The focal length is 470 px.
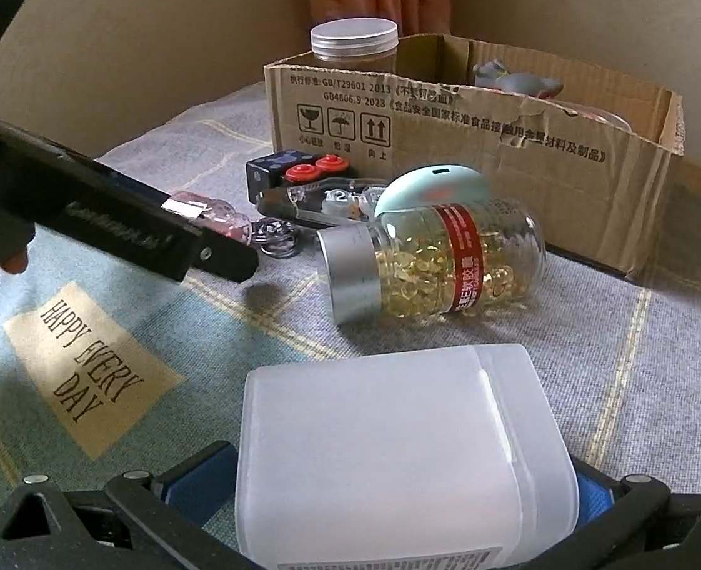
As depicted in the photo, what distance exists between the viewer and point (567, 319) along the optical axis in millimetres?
198

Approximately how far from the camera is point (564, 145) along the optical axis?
0.201m

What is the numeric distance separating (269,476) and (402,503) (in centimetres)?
3.2

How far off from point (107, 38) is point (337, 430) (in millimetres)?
661

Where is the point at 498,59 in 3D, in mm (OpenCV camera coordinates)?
(142, -233, 414)

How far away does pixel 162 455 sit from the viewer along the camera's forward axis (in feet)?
0.502

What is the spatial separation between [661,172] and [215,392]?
0.218 metres

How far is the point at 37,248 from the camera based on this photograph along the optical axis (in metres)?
0.273

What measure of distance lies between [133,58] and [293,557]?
2.272ft

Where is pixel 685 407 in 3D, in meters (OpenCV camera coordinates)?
(0.141, 0.048, 0.154)

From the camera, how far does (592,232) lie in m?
0.215

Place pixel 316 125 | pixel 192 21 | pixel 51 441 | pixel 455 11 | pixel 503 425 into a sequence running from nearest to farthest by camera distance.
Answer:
pixel 503 425
pixel 51 441
pixel 316 125
pixel 192 21
pixel 455 11

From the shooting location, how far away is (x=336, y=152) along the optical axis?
28.7 centimetres

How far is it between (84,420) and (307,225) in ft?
0.496

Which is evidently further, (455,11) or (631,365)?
(455,11)

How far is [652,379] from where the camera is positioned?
168mm

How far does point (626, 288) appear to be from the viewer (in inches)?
8.37

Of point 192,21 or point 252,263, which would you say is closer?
point 252,263

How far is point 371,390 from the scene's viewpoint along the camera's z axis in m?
0.119

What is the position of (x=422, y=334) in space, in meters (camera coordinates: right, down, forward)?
(0.030, 0.021, 0.195)

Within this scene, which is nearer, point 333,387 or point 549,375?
point 333,387

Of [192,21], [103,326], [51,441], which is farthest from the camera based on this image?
[192,21]

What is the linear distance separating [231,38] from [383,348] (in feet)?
2.256
